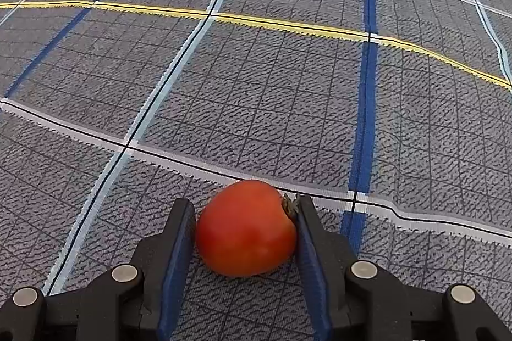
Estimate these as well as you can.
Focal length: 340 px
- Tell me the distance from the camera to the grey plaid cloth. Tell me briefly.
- It's roughly 20.6 cm from the lens.
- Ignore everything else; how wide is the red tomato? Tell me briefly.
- Best guess: 3.1 cm.
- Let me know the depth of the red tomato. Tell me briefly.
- It's roughly 9.8 cm from the lens.
